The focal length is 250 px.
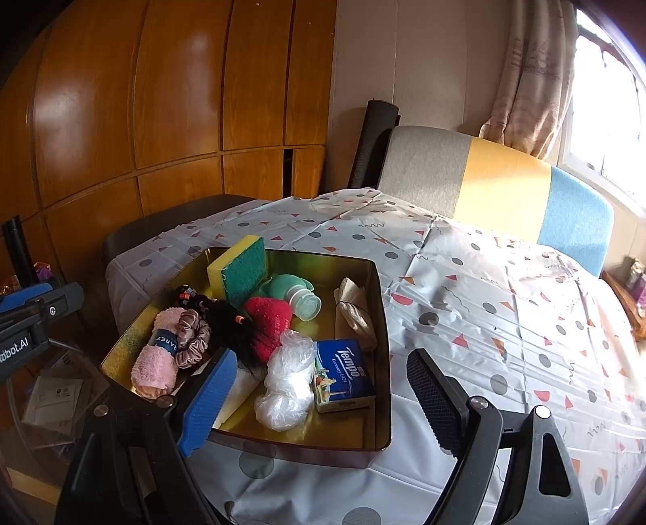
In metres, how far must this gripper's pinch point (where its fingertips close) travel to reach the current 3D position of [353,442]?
0.129

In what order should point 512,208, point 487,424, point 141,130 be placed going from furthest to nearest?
point 512,208 → point 141,130 → point 487,424

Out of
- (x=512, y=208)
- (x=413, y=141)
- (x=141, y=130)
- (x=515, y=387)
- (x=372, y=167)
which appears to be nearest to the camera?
(x=515, y=387)

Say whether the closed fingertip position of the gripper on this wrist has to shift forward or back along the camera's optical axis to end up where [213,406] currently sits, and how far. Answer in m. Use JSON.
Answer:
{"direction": "back", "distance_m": 0.046}

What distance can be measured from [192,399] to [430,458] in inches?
8.53

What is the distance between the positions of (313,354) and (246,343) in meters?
0.070

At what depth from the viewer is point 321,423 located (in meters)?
0.207

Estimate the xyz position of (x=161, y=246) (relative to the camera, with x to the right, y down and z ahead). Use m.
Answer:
(-0.384, -0.086, 0.503)

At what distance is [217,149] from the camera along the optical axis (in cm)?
87.7

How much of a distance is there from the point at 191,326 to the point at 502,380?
1.269ft

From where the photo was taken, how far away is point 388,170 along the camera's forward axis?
1033 mm

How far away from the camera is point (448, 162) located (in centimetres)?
86.2

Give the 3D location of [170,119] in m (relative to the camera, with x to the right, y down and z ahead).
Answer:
(-0.558, -0.601, 0.646)

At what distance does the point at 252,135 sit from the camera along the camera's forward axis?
3.233ft

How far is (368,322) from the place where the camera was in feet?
0.963

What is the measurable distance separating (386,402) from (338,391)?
0.046m

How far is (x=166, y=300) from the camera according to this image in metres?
0.290

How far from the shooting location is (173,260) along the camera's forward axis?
1.475 feet

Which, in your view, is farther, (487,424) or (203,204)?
(203,204)

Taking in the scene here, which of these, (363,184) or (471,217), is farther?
(363,184)

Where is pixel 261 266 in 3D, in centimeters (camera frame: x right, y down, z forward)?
(-9.0, -2.4, 36.8)

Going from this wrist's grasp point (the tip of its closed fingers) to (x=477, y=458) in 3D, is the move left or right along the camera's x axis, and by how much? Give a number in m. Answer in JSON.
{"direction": "right", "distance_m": 0.040}

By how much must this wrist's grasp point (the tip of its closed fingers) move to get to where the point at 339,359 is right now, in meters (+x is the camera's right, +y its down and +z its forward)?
(0.017, 0.039, 0.105)

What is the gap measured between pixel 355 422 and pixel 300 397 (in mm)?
64

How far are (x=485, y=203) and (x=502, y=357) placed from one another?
0.786m

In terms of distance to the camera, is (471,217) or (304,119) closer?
(471,217)

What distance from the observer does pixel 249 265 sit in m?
0.336
